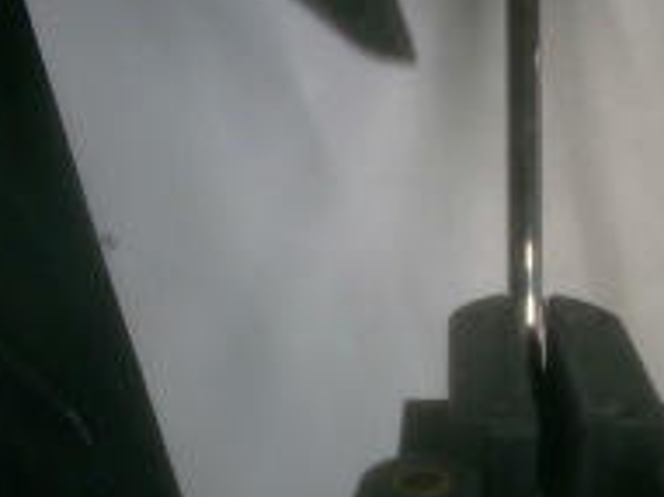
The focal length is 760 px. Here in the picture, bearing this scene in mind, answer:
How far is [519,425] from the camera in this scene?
0.238 ft

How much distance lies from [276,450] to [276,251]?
1.54 inches

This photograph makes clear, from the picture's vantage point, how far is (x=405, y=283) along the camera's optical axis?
150mm

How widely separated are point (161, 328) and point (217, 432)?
0.023 meters

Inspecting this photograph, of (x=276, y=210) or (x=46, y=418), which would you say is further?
(x=46, y=418)

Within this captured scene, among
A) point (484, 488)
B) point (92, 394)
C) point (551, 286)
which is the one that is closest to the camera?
point (484, 488)

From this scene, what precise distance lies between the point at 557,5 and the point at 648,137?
0.106 ft

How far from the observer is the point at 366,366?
0.149 metres

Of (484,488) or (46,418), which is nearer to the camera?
(484,488)

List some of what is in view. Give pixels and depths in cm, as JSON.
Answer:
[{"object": "thin metal rod", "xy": [519, 151], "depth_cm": 11.6}]

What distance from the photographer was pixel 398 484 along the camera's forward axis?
6.8 centimetres

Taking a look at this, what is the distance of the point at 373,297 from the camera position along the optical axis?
5.91 inches

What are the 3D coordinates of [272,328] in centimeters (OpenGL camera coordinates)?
(-1.1, -1.6, -15.2)

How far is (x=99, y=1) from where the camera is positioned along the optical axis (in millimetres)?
159

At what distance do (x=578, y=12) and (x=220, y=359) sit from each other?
0.100 metres

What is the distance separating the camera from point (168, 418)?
6.03 inches

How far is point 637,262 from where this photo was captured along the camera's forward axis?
14.5 cm

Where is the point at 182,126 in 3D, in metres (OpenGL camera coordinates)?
(-0.028, 0.023, -0.156)
